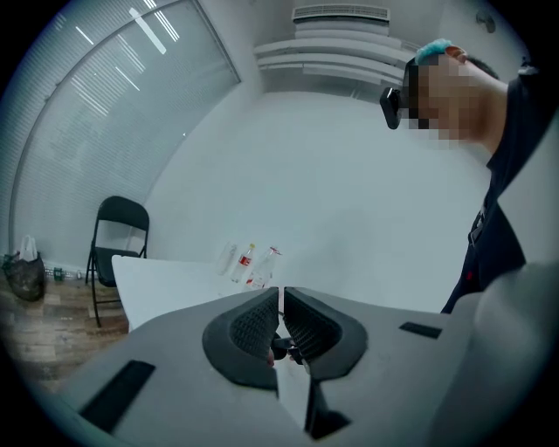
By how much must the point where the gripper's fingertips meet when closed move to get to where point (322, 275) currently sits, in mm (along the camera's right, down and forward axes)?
(212, 221, 534)

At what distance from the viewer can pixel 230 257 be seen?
2.348 ft

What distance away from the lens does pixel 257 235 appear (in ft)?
2.60

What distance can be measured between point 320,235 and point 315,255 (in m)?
0.11

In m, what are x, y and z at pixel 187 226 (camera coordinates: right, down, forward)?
(-0.762, 0.029, 0.949)

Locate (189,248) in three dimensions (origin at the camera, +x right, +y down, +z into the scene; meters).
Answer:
(-0.694, 0.195, 0.887)

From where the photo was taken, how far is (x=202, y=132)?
1030 millimetres

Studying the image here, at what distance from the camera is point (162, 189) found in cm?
94.7

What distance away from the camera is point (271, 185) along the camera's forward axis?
86.7 centimetres

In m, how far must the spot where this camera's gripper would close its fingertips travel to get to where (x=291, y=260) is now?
0.62

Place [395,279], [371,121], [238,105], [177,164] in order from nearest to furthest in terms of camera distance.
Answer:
1. [395,279]
2. [371,121]
3. [177,164]
4. [238,105]

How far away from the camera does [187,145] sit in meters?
0.97

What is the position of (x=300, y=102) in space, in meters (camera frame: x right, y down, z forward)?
(0.214, -1.273, 1.094)

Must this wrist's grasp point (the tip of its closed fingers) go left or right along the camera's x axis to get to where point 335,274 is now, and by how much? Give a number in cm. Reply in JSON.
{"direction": "right", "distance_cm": 27.8}

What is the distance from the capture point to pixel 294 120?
1014mm

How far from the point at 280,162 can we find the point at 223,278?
850 millimetres

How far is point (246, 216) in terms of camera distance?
845 millimetres

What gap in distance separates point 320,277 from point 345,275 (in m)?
0.13

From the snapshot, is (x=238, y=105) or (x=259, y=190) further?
(x=238, y=105)

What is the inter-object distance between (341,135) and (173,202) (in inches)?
62.87

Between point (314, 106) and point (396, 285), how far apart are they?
1.59 meters

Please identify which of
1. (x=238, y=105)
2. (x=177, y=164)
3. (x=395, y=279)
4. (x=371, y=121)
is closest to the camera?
(x=395, y=279)

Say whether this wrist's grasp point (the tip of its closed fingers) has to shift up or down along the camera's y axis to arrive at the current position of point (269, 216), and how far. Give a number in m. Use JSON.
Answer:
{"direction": "up", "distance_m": 0.091}

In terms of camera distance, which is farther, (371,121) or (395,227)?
(371,121)

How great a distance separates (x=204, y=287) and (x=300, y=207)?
0.65 meters

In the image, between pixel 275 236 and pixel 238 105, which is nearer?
pixel 275 236

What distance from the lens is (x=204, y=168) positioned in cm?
110.2
